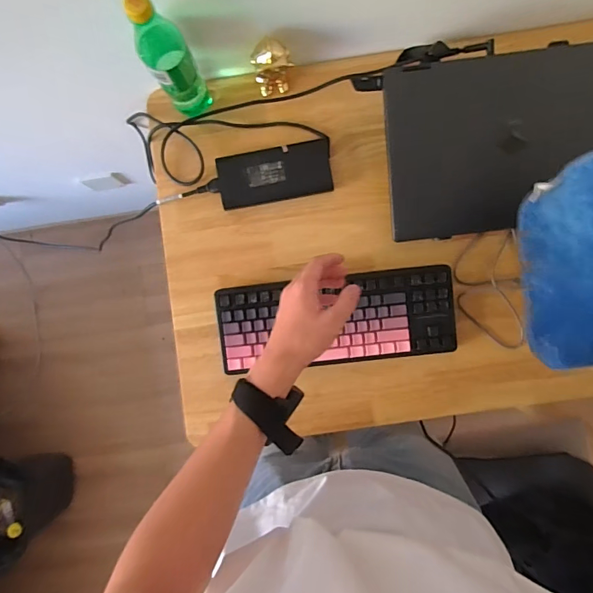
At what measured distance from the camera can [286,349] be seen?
0.42 metres

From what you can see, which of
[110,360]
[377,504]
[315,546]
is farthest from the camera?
[110,360]

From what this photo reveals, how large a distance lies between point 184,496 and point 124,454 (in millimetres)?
1376

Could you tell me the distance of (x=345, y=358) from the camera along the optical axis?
0.65m

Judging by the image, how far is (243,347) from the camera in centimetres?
64.3

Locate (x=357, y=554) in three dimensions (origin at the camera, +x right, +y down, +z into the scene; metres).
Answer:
(0.047, 0.201, 0.334)

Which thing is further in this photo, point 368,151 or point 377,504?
point 368,151

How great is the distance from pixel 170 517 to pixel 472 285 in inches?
20.62

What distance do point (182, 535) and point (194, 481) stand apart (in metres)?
0.04

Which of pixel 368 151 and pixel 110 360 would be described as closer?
pixel 368 151

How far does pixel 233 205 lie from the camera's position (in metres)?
0.66

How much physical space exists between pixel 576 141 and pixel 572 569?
66.6 cm

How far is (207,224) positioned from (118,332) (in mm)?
951

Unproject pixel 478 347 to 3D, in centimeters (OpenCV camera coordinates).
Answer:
(28.4, 7.9, 65.8)

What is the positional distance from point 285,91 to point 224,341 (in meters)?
0.42

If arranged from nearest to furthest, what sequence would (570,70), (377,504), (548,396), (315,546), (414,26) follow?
(315,546)
(377,504)
(570,70)
(548,396)
(414,26)

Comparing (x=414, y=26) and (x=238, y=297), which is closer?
(x=238, y=297)

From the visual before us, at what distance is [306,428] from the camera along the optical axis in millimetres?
660

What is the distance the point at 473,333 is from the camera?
25.83 inches

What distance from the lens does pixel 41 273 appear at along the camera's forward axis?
4.546 feet

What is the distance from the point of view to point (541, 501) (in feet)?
2.54

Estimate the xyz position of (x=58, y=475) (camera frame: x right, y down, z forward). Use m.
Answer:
(-0.682, 0.508, 1.209)

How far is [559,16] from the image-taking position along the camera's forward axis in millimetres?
774
